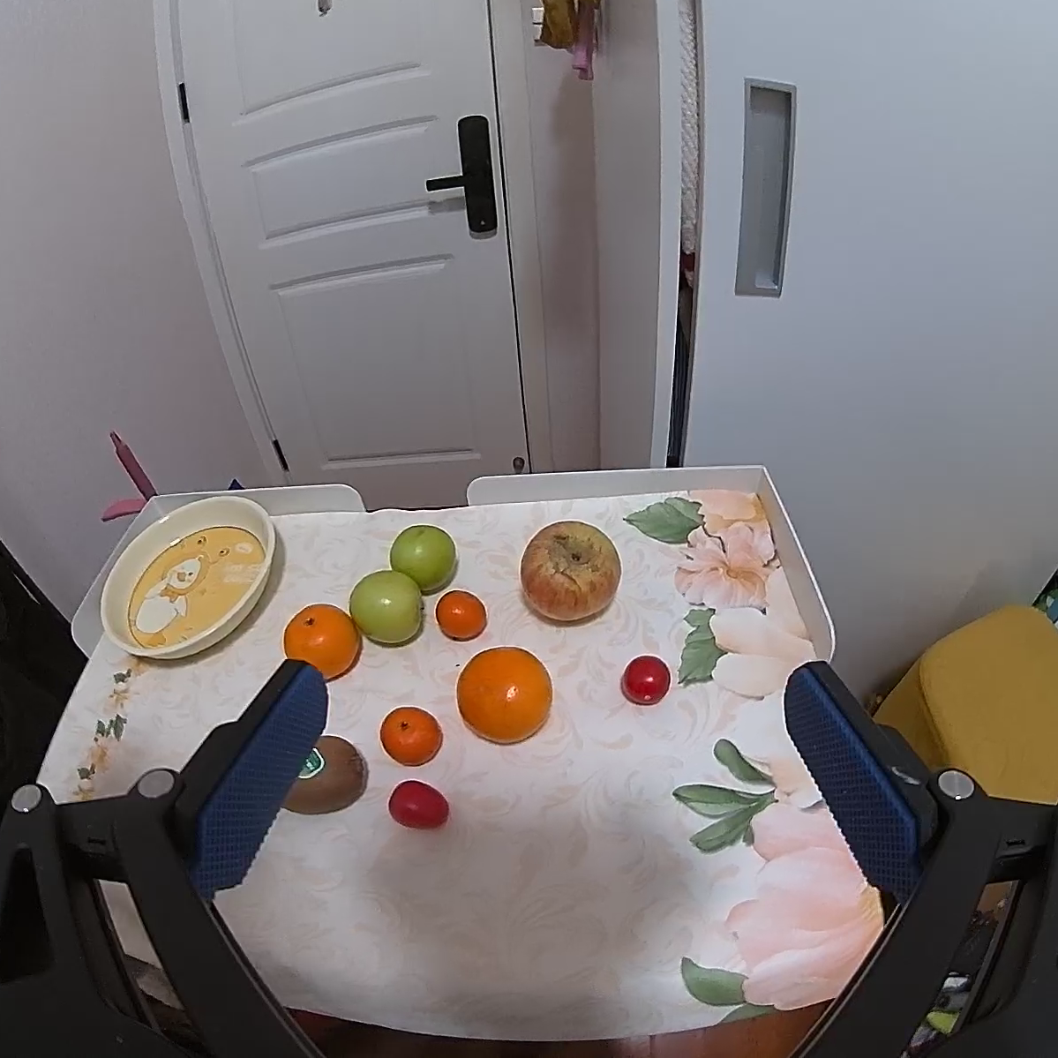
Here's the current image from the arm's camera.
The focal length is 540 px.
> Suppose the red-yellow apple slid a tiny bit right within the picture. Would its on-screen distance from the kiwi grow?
Yes.
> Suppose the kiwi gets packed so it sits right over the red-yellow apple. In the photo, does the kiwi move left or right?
Right.
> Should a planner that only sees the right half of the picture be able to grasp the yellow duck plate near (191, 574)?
No.
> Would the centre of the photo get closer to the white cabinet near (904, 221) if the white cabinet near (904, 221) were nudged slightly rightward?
No.
